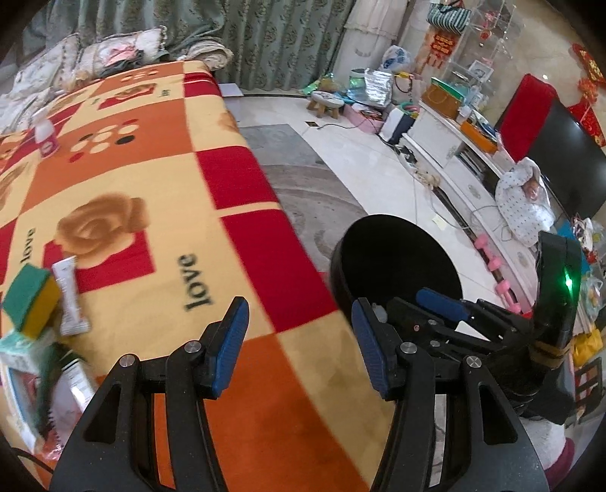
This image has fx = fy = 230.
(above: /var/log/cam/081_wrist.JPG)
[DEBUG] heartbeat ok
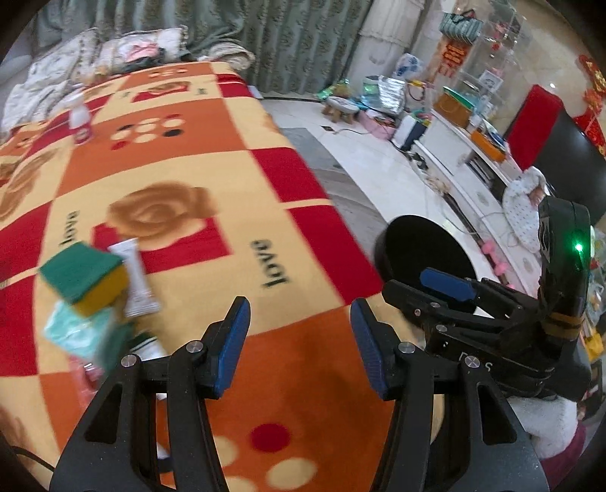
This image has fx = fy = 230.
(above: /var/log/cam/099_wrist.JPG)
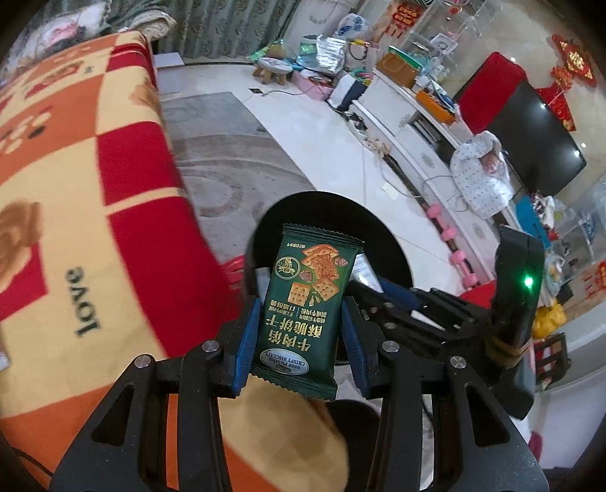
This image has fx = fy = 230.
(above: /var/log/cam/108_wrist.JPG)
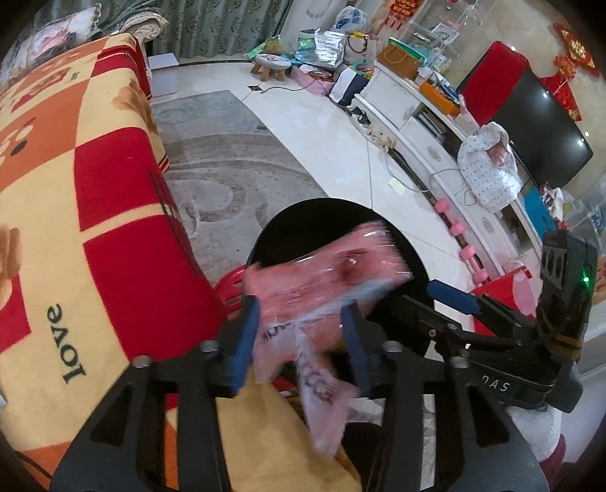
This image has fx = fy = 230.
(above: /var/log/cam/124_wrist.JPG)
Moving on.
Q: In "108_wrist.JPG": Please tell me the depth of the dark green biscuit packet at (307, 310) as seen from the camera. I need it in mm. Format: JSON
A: {"answer_mm": 111}
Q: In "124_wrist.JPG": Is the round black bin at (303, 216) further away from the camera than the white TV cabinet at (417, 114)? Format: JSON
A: {"answer": false}
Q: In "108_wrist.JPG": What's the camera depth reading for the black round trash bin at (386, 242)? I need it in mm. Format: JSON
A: {"answer_mm": 301}
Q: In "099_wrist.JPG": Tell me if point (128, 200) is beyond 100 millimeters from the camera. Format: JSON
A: {"answer": true}
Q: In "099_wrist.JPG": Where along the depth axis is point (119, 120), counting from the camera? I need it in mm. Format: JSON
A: {"answer_mm": 339}
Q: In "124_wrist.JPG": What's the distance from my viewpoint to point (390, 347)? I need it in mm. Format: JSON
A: {"answer_mm": 77}
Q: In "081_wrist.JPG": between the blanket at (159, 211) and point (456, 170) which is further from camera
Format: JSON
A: {"answer": "point (456, 170)"}
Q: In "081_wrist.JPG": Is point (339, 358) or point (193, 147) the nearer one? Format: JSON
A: {"answer": "point (339, 358)"}
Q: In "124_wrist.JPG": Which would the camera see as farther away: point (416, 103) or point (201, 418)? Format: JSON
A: {"answer": "point (416, 103)"}
